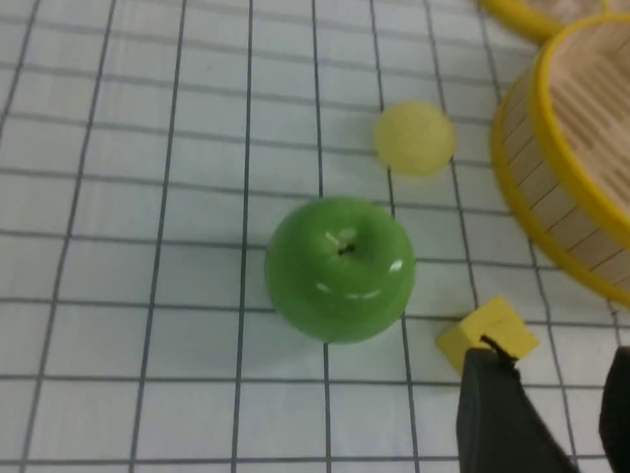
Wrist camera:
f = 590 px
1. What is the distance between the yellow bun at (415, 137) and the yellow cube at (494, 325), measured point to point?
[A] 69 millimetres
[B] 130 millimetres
B
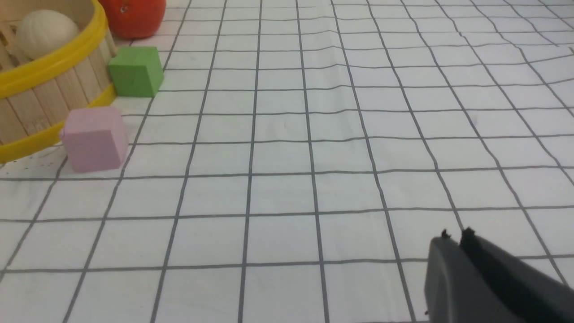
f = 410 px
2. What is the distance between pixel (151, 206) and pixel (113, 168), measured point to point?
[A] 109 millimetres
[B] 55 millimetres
B
